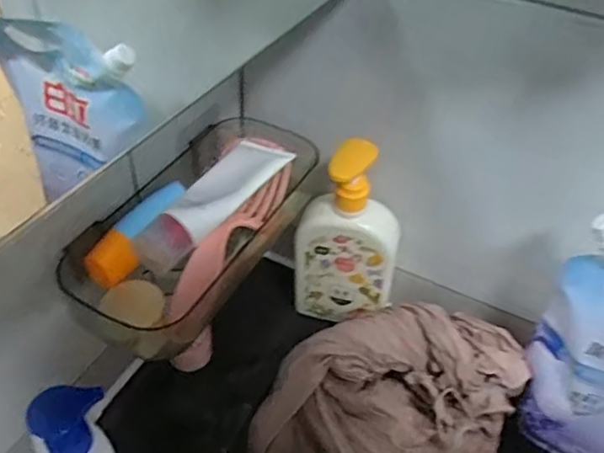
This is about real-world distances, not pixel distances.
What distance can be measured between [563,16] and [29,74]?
55.0 cm

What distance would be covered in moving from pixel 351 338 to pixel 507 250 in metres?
0.172

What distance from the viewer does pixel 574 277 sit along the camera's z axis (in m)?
0.448

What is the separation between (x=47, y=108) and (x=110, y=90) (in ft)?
0.382

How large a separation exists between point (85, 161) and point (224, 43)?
9.25 inches

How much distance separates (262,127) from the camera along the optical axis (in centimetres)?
54.9

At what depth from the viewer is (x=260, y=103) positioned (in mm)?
554

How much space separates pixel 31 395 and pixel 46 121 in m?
0.354

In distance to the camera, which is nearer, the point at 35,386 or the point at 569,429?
the point at 35,386

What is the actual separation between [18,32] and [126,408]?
15.93 inches

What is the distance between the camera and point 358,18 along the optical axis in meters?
0.446

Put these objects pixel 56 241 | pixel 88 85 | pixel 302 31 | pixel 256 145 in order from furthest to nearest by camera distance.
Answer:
pixel 88 85
pixel 256 145
pixel 302 31
pixel 56 241

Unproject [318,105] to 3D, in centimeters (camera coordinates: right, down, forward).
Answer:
(1.6, -11.3, 52.2)

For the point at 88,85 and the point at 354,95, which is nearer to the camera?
the point at 354,95

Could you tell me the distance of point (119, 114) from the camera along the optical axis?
1.949 ft

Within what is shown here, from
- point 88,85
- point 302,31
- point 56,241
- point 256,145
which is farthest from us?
point 88,85

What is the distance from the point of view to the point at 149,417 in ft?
1.745

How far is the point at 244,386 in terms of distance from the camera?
58.0cm

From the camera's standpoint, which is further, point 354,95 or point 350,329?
point 350,329

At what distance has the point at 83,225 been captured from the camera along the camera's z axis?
42.2cm

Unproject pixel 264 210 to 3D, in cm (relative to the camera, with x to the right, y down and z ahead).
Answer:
(-3.3, -1.4, 49.2)

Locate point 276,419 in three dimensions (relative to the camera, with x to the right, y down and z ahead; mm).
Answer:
(-25, 191, 551)

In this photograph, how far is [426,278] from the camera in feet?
1.970
